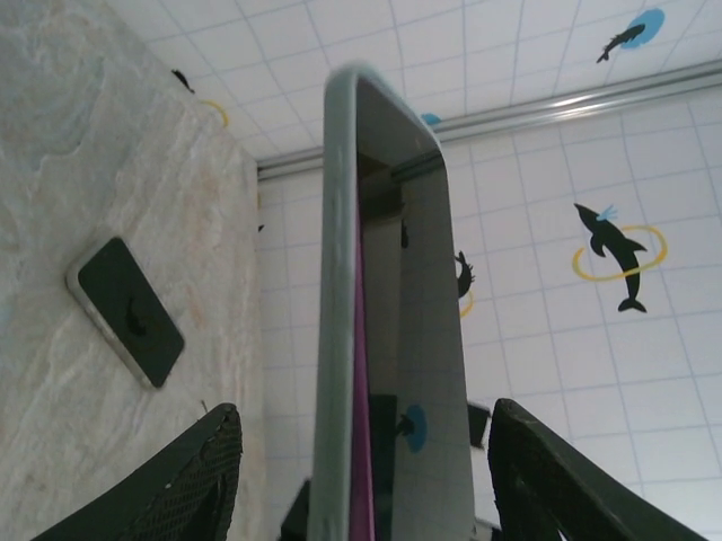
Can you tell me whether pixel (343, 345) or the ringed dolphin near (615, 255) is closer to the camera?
Pixel (343, 345)
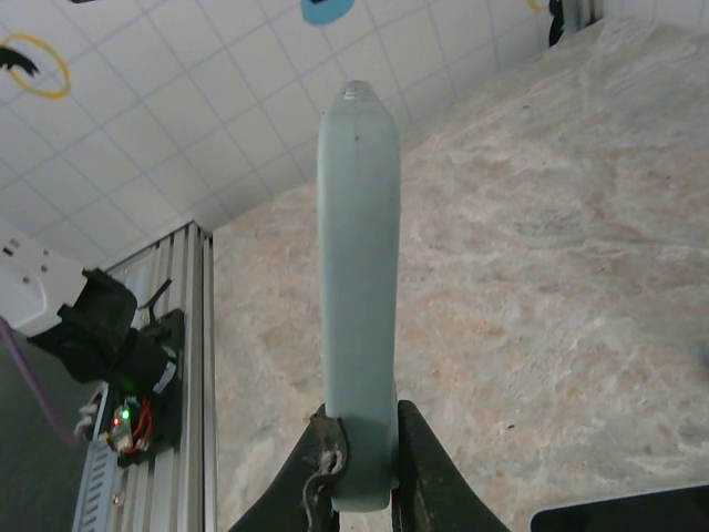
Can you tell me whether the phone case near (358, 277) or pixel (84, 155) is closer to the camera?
The phone case near (358, 277)
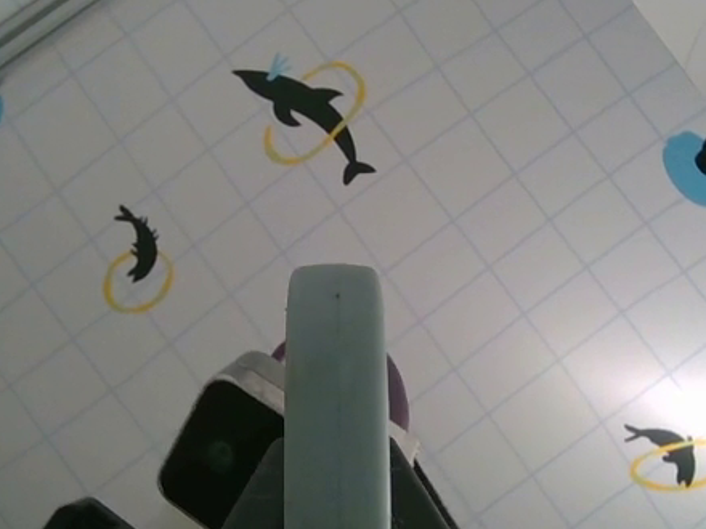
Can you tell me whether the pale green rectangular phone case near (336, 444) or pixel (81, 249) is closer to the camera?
The pale green rectangular phone case near (336, 444)
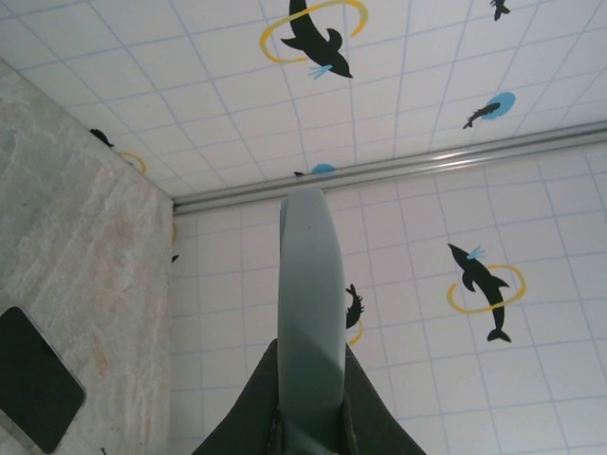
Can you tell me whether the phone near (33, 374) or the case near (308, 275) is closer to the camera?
The case
